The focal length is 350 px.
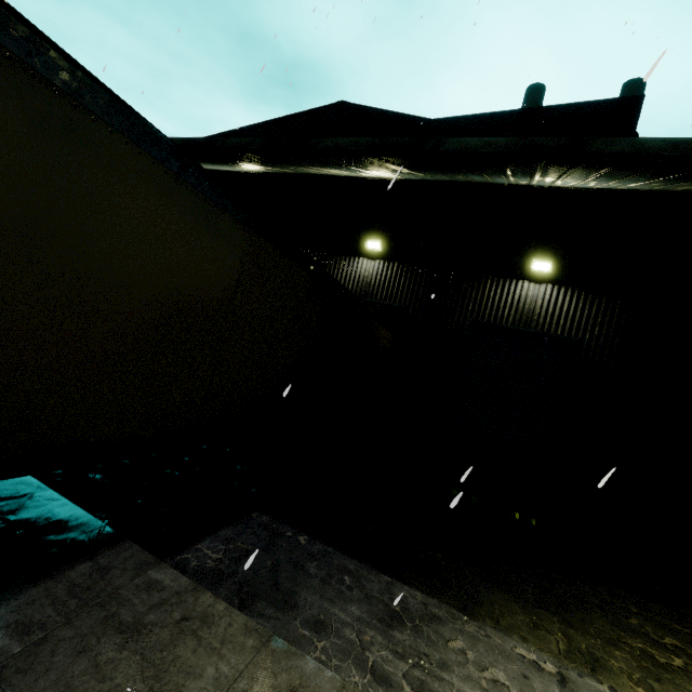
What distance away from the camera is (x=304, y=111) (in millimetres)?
12930

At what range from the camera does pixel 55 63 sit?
7.14 feet

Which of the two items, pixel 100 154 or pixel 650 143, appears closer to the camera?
pixel 100 154

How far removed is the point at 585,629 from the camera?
474 centimetres

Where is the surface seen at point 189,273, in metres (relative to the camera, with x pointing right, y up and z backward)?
(-1.56, 0.73, -3.46)

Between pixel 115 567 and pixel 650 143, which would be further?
pixel 650 143

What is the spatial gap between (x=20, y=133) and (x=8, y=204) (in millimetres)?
436

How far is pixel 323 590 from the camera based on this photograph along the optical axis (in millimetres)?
4176

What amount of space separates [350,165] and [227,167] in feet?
17.8

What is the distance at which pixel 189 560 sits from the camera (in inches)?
161

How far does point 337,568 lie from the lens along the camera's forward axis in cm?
468

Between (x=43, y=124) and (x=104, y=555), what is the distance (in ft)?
11.4

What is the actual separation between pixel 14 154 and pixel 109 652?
3302 millimetres

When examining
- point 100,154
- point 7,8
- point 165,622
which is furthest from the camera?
point 165,622

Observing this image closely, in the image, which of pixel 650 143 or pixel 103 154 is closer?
pixel 103 154

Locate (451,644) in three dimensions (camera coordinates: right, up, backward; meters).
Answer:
(1.17, -3.32, -3.84)

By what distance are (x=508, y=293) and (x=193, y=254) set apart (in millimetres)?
9118

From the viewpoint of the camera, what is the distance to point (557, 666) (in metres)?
3.93

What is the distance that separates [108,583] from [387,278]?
10.1 metres

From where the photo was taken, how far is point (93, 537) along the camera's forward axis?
336cm

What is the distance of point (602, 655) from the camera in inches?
169

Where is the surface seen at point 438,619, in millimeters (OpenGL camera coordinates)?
(1123, -3317, -4203)

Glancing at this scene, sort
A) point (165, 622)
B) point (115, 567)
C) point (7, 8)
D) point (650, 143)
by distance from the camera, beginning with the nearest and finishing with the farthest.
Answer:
1. point (7, 8)
2. point (165, 622)
3. point (115, 567)
4. point (650, 143)
